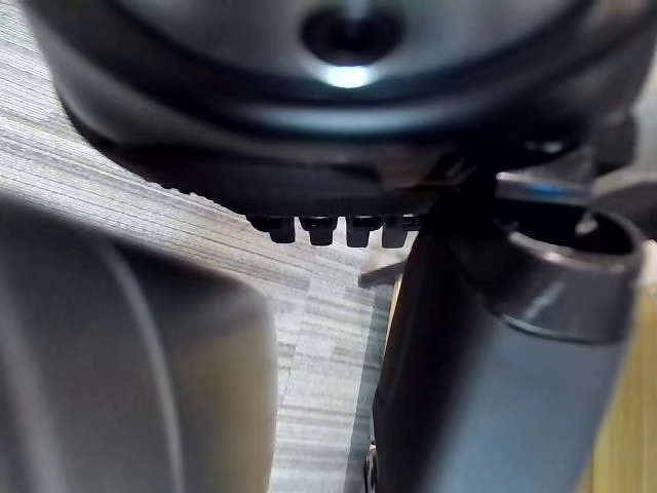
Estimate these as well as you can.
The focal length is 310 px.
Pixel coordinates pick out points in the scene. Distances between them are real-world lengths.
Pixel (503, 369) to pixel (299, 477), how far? 0.556 meters.
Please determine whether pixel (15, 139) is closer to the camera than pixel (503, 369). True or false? False.
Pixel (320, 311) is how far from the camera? 0.532 meters.
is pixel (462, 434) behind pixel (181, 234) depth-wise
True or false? False.
